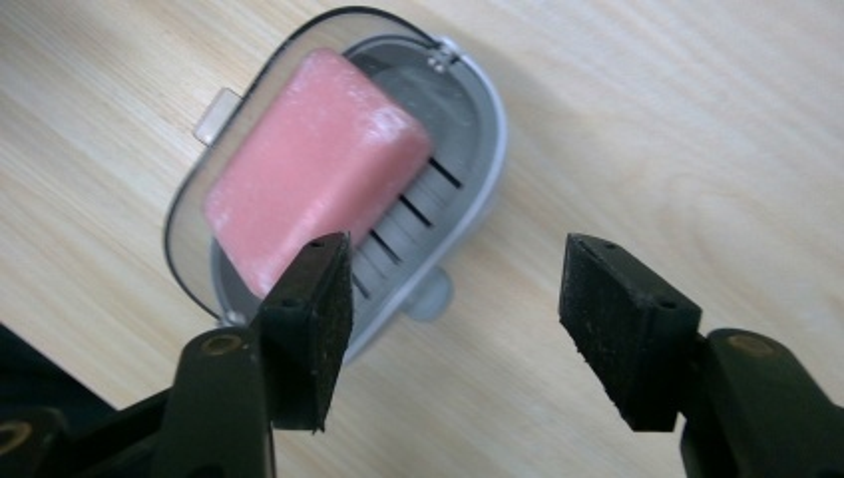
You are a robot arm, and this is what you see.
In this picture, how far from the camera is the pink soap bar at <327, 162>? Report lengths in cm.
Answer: 13.6 cm
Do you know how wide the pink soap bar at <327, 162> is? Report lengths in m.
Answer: 0.053 m
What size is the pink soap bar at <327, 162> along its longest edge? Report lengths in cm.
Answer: 7.6 cm
